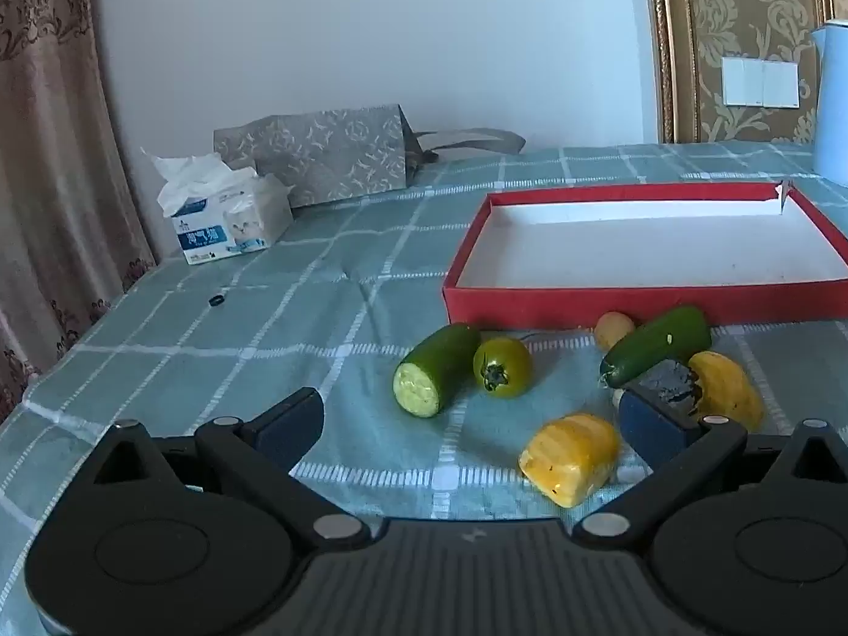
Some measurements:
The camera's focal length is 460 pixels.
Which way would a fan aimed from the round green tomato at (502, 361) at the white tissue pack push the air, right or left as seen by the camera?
Left.
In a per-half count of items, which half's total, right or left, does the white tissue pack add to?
Left.
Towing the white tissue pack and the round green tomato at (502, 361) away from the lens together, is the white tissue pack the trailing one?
No.
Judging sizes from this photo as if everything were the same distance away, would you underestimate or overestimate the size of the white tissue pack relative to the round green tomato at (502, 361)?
Underestimate.
